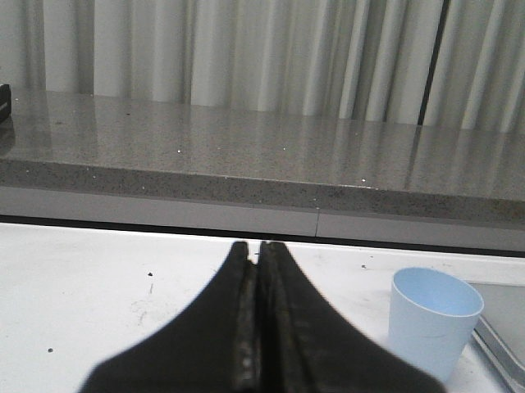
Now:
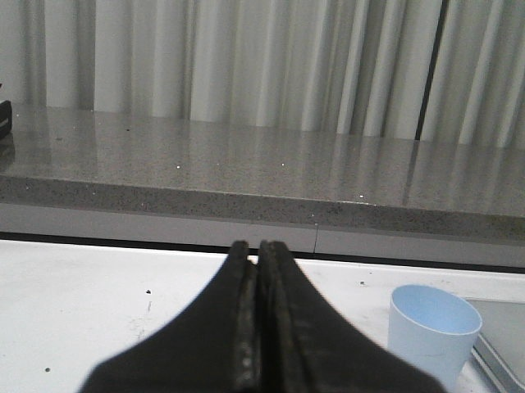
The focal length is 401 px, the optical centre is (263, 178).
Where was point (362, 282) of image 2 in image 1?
[363, 266]
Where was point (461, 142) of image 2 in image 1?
[464, 127]
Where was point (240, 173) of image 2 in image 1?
[241, 158]
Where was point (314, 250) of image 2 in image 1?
[316, 233]
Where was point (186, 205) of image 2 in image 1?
[187, 188]
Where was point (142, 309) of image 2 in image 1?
[144, 292]
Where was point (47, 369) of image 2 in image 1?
[50, 350]
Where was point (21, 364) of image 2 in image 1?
[23, 345]
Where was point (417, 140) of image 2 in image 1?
[419, 125]
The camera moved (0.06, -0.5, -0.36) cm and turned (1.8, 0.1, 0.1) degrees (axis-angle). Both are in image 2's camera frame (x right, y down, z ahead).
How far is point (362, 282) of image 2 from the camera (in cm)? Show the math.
Match in image 1: (363, 266)
Lens distortion: small
Corrected for the turn = (363, 266) rotated by (-1.8, -0.1, -0.1) degrees = (363, 279)
Shift in y = 279 - 282 = -3 px, too small to triangulate
Estimated depth ≈ 55.4 cm
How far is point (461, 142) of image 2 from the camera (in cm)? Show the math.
Match in image 1: (464, 127)
Lens distortion: small
Corrected for the turn = (464, 127) rotated by (-1.8, -0.1, -0.1) degrees = (462, 139)
Shift in y = 139 - 142 = -3 px, too small to triangulate
Estimated depth ≈ 107.5 cm
